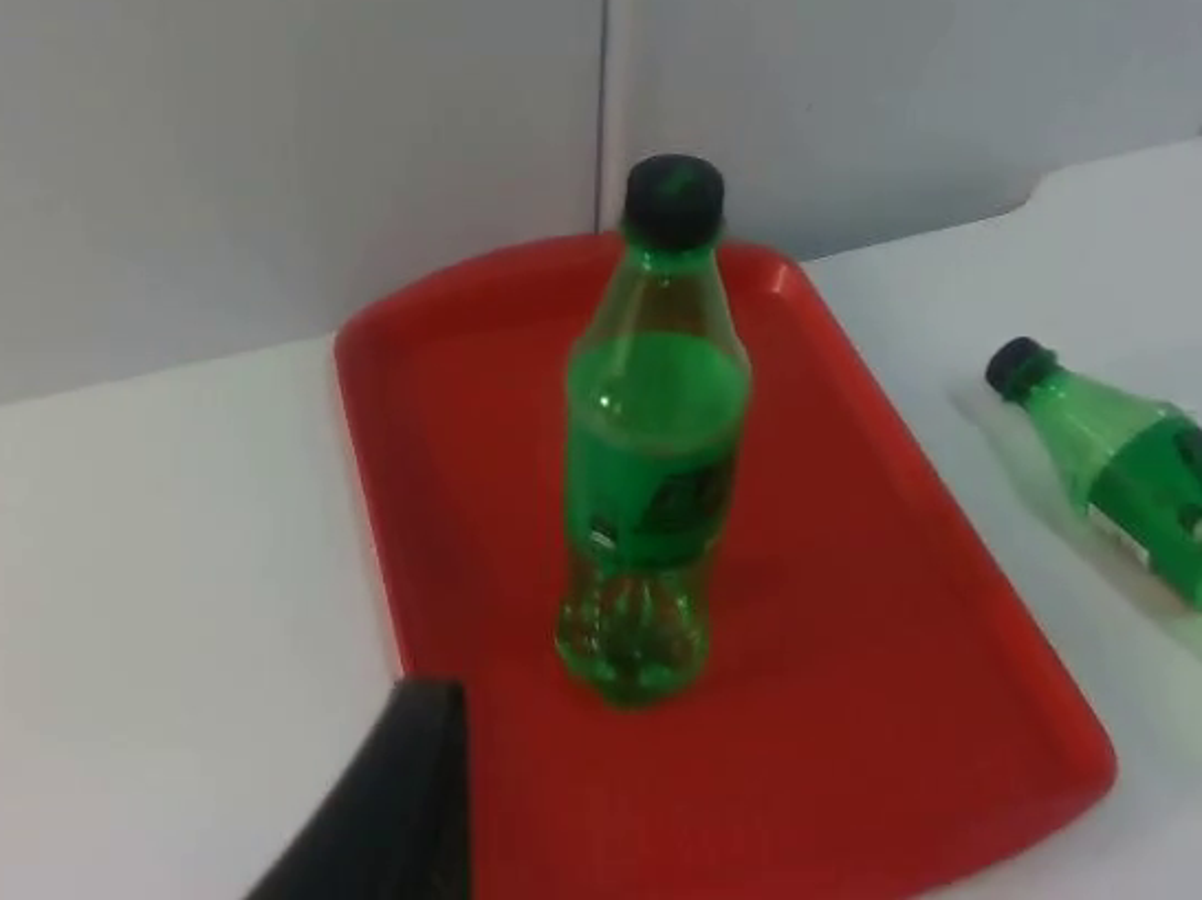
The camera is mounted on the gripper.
Operator: I'm about to grab the upright bottle seen at <652, 472>. How wide is it? Use inches. Answer in JSON.
Robot: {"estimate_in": 2.2}
Operator: Which of the two, the upright bottle seen at <652, 472> or the tray seen at <894, 615>, is further from the camera? Answer in JSON.
Robot: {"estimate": "tray"}
Operator: The upright bottle seen at <652, 472> is how far from the tray seen at <894, 615>? Use inches. Answer in JSON.
Robot: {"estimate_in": 7.6}
